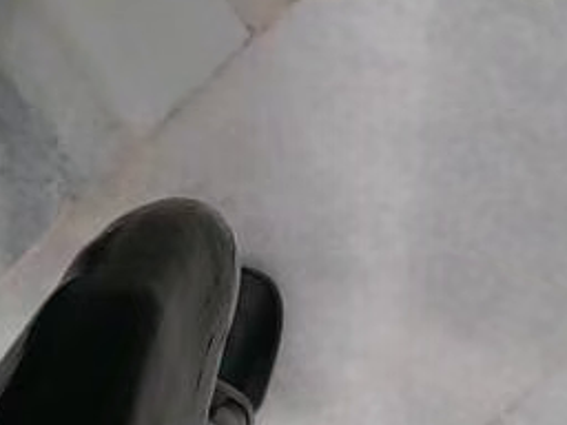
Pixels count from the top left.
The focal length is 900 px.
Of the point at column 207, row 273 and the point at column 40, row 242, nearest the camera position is the point at column 207, row 273.
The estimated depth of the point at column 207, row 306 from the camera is 3.6 inches.
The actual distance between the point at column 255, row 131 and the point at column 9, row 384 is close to 22.7 inches.
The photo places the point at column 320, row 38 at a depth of 24.9 inches.
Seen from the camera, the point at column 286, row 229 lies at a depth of 25.4 inches.
